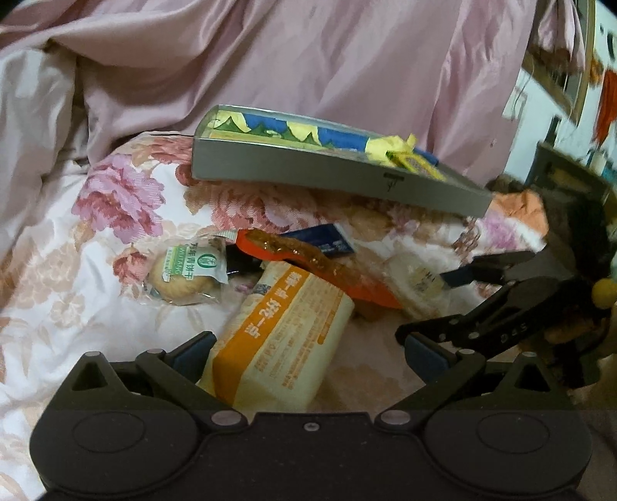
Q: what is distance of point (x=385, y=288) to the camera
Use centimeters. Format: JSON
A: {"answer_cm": 22.3}
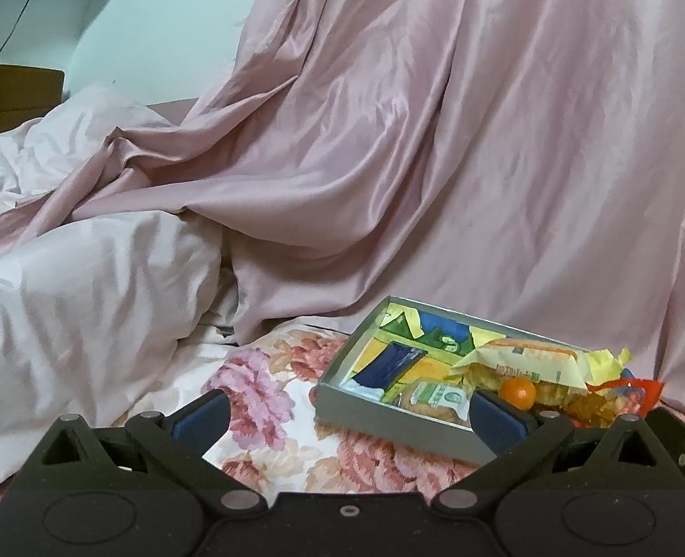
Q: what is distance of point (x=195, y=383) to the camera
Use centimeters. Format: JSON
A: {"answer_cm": 37.2}
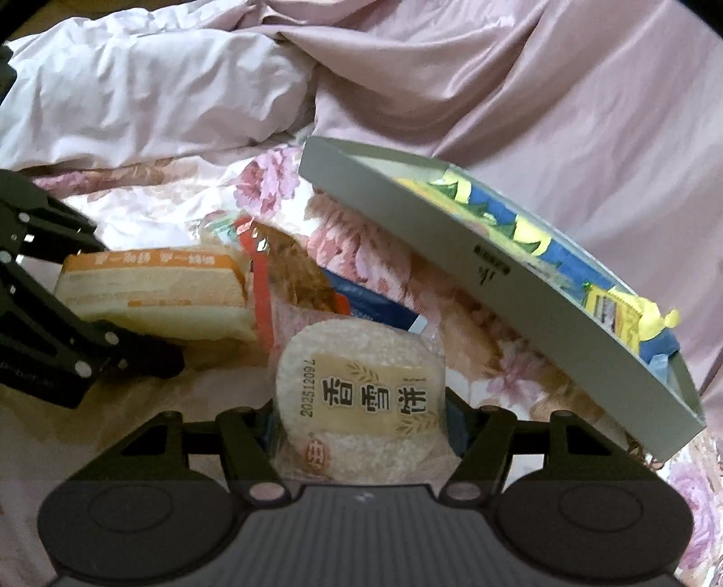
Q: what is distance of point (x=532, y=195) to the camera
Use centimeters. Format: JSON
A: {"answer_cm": 45.0}
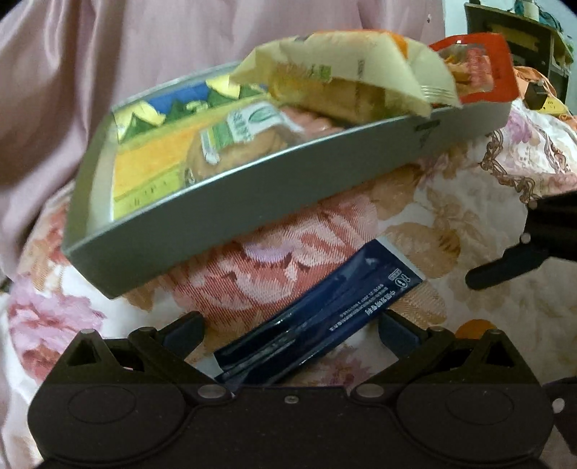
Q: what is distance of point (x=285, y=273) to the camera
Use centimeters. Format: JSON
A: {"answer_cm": 16.6}
